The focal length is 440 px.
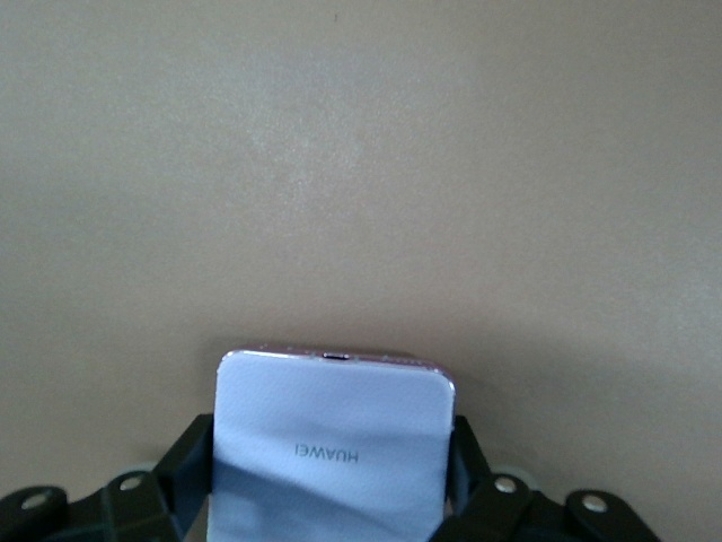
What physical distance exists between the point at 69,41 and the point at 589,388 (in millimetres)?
217

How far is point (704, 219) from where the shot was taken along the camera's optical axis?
148mm

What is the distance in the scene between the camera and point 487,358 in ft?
0.493

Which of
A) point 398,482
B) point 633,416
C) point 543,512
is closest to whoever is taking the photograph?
point 543,512

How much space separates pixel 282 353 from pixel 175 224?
6.1 cm

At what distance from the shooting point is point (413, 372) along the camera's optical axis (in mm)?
130

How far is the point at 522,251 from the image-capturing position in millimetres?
149

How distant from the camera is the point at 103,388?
0.502 feet

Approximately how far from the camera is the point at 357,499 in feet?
0.429

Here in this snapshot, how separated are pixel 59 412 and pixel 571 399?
0.180m

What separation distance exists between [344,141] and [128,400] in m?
0.118

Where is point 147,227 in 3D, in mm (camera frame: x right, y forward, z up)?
(-75, 151, 16)

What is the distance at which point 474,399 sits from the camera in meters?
0.151

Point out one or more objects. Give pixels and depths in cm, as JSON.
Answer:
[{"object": "pale lilac squarish phone", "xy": [329, 453], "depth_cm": 13.1}]

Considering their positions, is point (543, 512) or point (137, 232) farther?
point (137, 232)

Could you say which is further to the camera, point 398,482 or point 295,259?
point 295,259

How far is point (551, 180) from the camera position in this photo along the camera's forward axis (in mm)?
149

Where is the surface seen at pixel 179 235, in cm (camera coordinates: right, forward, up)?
(-6.4, 15.1, 1.3)
